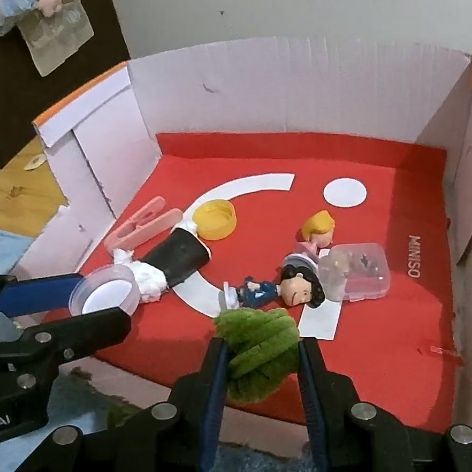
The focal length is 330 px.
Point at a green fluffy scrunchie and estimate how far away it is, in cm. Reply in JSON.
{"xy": [261, 339], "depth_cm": 11.6}
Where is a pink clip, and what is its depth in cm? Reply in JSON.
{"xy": [143, 225], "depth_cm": 22.9}
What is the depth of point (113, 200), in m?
0.258
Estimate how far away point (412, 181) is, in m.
0.229
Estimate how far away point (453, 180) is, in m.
0.218
